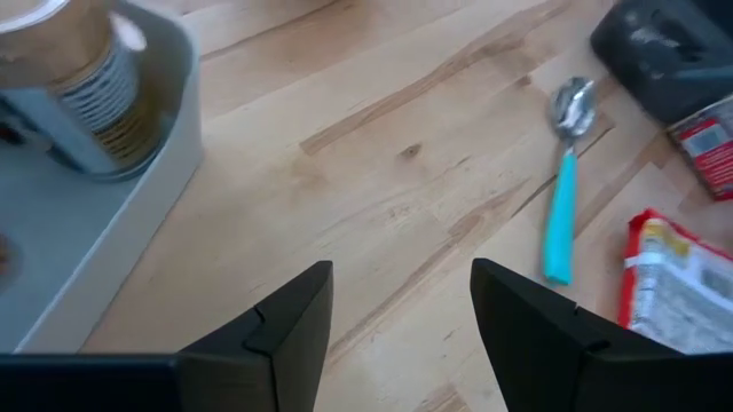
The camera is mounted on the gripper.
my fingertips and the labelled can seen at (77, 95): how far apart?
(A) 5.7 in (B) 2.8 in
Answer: (A) 5.7 in
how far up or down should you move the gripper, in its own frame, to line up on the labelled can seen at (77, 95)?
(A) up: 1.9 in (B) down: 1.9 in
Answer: (A) up: 1.9 in
